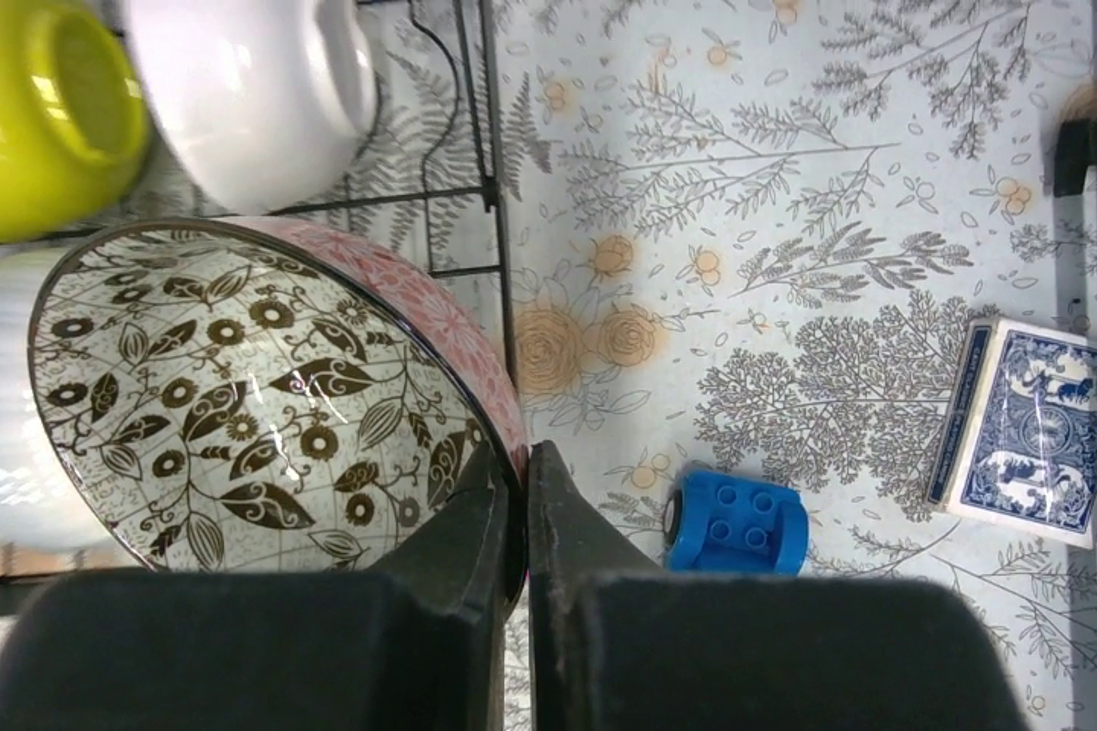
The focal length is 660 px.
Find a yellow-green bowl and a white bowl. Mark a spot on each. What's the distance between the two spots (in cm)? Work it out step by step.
Yellow-green bowl: at (6, 105), depth ~ 22.7 cm
White bowl: at (253, 67), depth ~ 21.5 cm
Gap across the image ~ 9.1 cm
Depth gap = 22.7 - 21.5 = 1.2 cm
Straight-line distance = sqrt(gap across the image**2 + depth gap**2) = sqrt(9.1**2 + 1.2**2) = 9.2 cm
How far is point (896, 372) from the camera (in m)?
0.309
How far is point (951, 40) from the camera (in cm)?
30.4
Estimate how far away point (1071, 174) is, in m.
0.291
